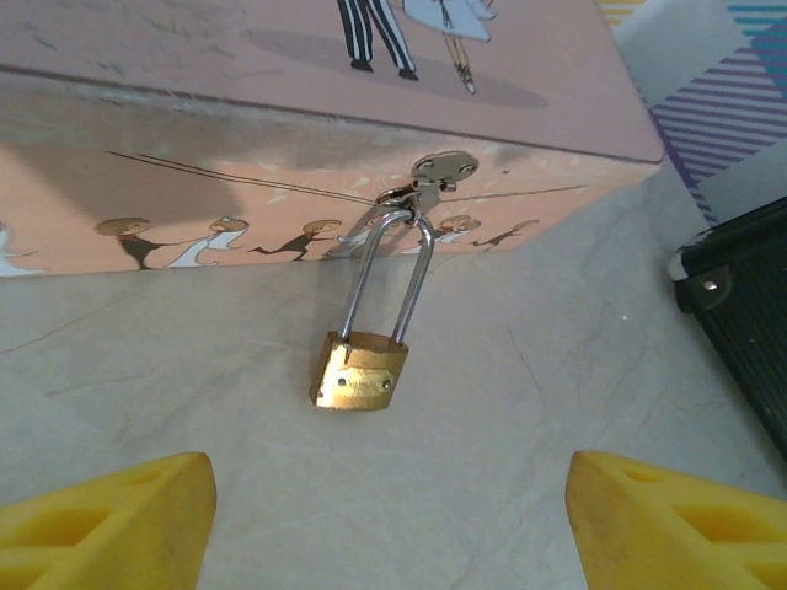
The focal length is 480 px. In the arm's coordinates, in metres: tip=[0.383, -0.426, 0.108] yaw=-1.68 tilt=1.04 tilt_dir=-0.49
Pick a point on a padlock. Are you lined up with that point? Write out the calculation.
Padlock: at (359, 373)
Where the gripper would land if it went straight down: (256, 504)
Gap right in the picture ≈ 0.024 m
Gap up in the picture ≈ 0.042 m
Picture right, in the arm's axes = (cos(yaw), sin(yaw)) = (cos(-1.68), sin(-1.68)) = (-0.109, -0.994)
Picture up, in the arm's axes = (-sin(yaw), cos(yaw)) = (0.994, -0.109)
Move = gap right × picture right + gap up × picture up = 0.024 × (-0.109, -0.994) + 0.042 × (0.994, -0.109) = (0.039, -0.028) m
Target = tip + move = (0.383, -0.426) + (0.039, -0.028) = (0.422, -0.454) m
Distance to move = √(0.039² + (-0.028)²) = 0.048 m
Lined up (within 0.02 m)? 0.048 ≥ 0.02, so no
